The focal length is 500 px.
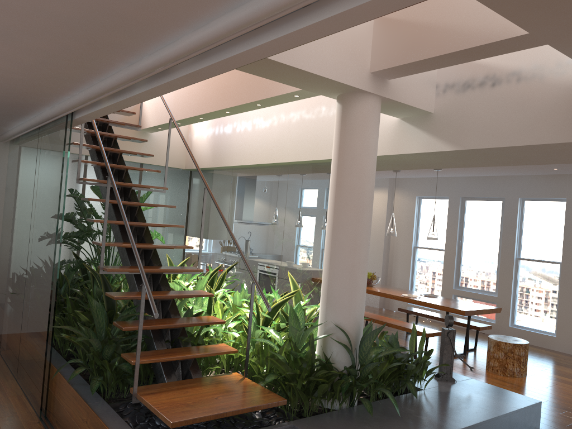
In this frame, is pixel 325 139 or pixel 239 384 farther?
pixel 325 139

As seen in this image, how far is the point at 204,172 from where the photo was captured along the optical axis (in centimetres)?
712

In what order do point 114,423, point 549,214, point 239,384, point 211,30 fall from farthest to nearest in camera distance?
point 549,214 → point 239,384 → point 114,423 → point 211,30

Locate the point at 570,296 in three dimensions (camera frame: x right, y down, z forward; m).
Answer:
(4.27, 1.24, 7.44)

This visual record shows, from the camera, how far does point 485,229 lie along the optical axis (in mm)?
8670

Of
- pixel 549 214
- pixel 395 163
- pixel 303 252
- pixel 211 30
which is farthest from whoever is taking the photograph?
pixel 549 214

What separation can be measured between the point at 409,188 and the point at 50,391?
7722 mm

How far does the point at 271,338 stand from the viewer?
4.13 meters

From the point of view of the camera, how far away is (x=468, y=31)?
2.86 meters

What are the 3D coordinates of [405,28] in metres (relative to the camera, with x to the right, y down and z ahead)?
(0.78, -1.21, 3.23)

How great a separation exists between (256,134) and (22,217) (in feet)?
8.66

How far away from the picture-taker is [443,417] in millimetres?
3407

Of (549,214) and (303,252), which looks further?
(549,214)

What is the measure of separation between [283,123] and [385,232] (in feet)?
17.5

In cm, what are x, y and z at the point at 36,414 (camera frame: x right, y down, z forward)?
(-190, 152, 377)

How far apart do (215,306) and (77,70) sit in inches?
109

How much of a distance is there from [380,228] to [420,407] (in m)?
6.89

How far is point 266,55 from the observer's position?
1952 mm

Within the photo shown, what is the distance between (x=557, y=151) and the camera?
3.45 meters

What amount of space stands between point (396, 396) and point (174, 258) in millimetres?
4376

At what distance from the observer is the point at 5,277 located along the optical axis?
17.8ft

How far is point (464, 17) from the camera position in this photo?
2889 mm
